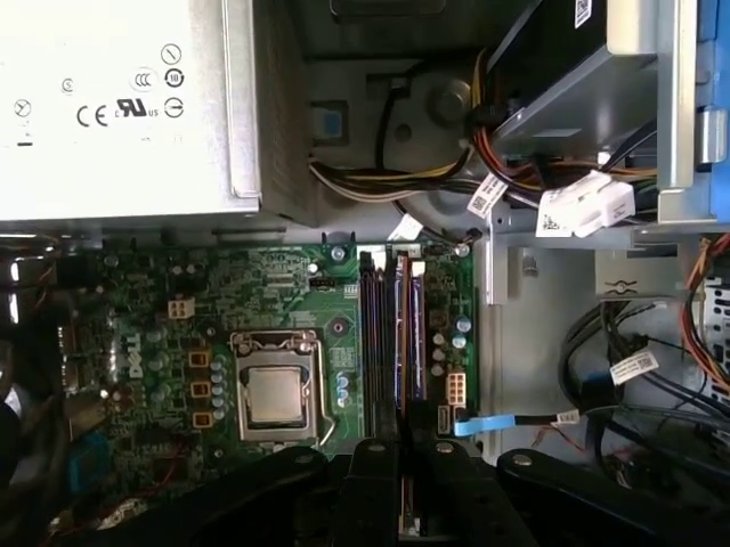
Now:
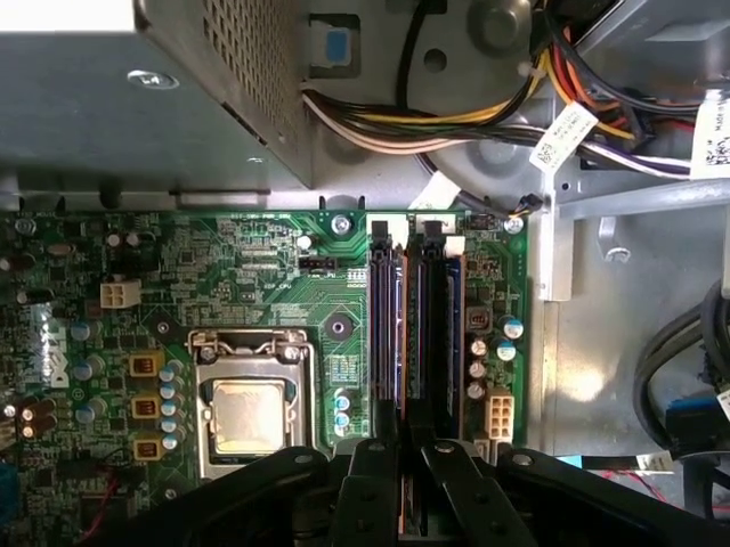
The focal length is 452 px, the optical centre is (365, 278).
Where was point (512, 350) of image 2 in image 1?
[463, 340]
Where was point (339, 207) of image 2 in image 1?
[336, 241]
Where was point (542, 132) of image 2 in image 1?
[477, 186]
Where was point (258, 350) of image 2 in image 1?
[280, 345]
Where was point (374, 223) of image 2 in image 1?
[362, 253]
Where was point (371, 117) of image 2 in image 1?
[358, 178]
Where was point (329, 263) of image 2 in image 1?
[330, 282]
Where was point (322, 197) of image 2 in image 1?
[323, 233]
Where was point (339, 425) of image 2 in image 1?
[341, 398]
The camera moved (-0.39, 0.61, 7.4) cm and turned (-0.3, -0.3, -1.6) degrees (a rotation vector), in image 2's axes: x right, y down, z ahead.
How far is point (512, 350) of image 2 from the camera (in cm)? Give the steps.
Same point in image 1: (463, 340)
Lens distortion: small
Corrected for the turn = (463, 340) rotated by (0.3, 0.3, 1.6) degrees = (464, 340)
Shift in x = 464 - 512 = -48 px
Pixels from centre = 464 - 365 = 99 px
Depth = (focal length × move right - pixels from centre × move ahead) / shift = (452 × (-0.39) - 99 × 7.4) / (-48) = (-176.28 - 732.6) / (-48) = -908.88 / (-48) = 18.9 cm
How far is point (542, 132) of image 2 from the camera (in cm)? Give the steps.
Same point in image 1: (477, 186)
Lens distortion: small
Corrected for the turn = (477, 186) rotated by (0.3, 0.3, 1.6) degrees = (482, 187)
Shift in x = 482 - 542 = -60 px
Pixels from centre = 482 - 365 = 117 px
Depth = (focal length × move right - pixels from centre × move ahead) / shift = (452 × (-0.39) - 117 × 7.4) / (-60) = (-176.28 - 865.8) / (-60) = -1042.08 / (-60) = 17.4 cm
